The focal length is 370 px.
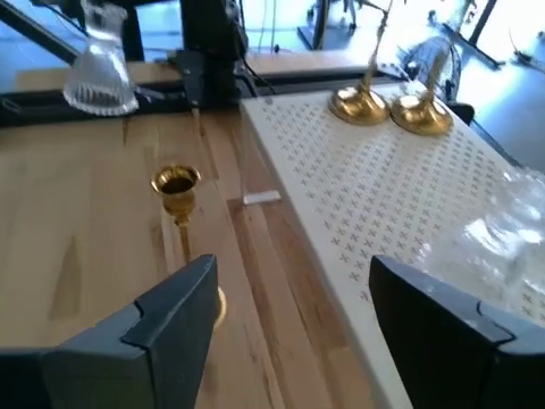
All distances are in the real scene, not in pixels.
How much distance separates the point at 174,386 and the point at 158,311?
0.01 meters

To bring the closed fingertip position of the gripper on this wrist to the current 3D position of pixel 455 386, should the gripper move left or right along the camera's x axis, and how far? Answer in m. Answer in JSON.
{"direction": "right", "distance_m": 0.025}

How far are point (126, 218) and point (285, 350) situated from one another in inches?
10.14

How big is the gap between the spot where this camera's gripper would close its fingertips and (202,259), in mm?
30

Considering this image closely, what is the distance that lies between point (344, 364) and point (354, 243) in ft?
0.53

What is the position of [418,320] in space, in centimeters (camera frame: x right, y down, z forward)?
(3.2, 2.5, 7.9)

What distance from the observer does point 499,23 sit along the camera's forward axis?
3.35 metres

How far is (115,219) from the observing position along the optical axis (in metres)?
0.46

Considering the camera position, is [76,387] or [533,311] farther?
[533,311]

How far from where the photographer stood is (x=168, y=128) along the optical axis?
0.60 metres

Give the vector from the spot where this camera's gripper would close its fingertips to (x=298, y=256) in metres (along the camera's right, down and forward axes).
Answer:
(0.022, 0.045, 0.342)

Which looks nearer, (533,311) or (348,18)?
(533,311)

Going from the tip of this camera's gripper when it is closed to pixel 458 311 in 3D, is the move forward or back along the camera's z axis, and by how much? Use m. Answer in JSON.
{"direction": "back", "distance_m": 0.039}

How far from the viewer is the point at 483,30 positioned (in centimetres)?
322.4

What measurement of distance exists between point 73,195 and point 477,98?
8.950 ft

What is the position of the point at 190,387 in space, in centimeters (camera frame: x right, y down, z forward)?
(-1.8, 3.9, 7.8)

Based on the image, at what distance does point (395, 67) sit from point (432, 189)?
1.748 ft

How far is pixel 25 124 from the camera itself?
1.877 ft

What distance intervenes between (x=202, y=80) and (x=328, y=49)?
2.39m

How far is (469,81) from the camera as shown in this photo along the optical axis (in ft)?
8.84

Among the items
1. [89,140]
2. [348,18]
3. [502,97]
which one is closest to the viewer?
[89,140]

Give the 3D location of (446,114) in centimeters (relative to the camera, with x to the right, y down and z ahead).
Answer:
(18.3, -9.5, 38.7)

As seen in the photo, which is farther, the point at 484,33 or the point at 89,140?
the point at 484,33

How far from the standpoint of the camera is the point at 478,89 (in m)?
2.61

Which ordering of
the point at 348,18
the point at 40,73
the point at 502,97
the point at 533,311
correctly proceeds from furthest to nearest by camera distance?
1. the point at 348,18
2. the point at 502,97
3. the point at 40,73
4. the point at 533,311

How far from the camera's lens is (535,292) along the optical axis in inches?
10.22

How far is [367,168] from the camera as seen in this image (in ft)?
1.09
